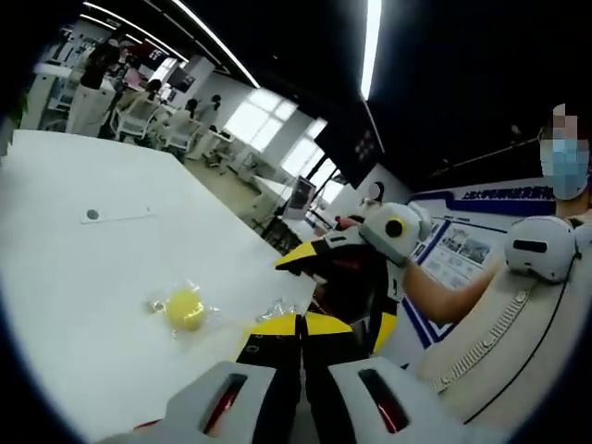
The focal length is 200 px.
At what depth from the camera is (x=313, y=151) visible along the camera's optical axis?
4.91 meters

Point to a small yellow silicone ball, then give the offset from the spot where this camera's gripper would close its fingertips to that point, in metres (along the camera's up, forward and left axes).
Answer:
(185, 308), offset (-0.114, 0.177, 0.215)

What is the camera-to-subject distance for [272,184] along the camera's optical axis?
107.34 inches

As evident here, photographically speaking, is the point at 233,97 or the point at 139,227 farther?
the point at 233,97

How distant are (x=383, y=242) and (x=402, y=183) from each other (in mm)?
5080

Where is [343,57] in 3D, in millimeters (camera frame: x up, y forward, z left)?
(2463, 2109, -658)

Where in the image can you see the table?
[92, 268]

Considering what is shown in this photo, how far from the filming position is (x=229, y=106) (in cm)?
496.1

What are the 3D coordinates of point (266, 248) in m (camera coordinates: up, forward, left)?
(-0.118, 0.871, 0.148)

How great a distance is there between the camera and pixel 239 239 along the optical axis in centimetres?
77.2

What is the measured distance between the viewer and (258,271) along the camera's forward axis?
0.66 m

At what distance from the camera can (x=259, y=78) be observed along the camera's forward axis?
414.2 centimetres

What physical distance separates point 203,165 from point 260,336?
15.913 ft

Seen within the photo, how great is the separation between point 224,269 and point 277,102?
5.64m

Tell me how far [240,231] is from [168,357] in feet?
2.14

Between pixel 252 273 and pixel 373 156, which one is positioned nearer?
pixel 252 273

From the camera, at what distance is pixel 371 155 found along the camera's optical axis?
1.14 m

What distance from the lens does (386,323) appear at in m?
0.17

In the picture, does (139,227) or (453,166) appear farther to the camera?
(453,166)
